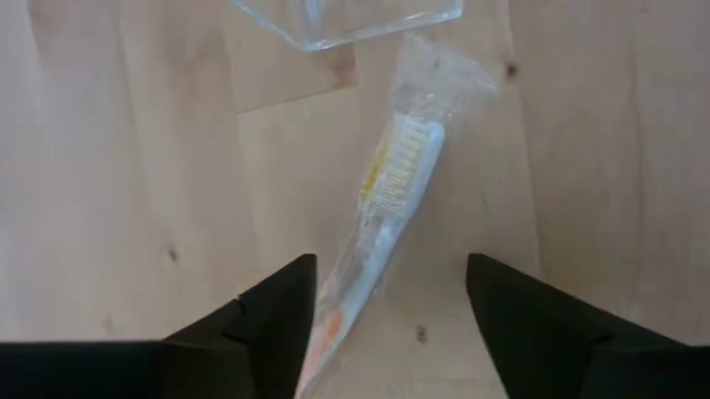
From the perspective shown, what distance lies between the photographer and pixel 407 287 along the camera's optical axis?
101mm

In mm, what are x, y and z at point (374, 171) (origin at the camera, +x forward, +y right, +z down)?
(100, 5, -9)

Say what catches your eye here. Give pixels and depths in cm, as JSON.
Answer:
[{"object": "plastic-wrapped toothbrush", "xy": [387, 211], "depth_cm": 10.0}]

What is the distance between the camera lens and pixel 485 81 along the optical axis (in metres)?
0.089

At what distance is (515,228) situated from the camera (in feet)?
0.298

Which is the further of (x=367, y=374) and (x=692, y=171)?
(x=367, y=374)

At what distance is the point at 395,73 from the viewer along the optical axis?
0.311 ft

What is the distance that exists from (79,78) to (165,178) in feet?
0.165

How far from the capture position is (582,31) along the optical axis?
3.22 inches

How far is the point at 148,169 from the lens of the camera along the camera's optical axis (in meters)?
0.122

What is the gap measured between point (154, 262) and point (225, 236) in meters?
0.032

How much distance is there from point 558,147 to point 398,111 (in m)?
0.040

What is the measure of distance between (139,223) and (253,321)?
8.6 centimetres

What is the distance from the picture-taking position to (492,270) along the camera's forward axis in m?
0.091

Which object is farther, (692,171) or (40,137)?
(40,137)

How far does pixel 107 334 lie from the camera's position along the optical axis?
0.138 m

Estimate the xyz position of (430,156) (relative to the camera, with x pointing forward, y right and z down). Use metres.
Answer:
(0.095, 0.019, -0.012)

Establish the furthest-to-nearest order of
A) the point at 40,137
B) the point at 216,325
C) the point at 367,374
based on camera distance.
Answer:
the point at 40,137 > the point at 367,374 > the point at 216,325
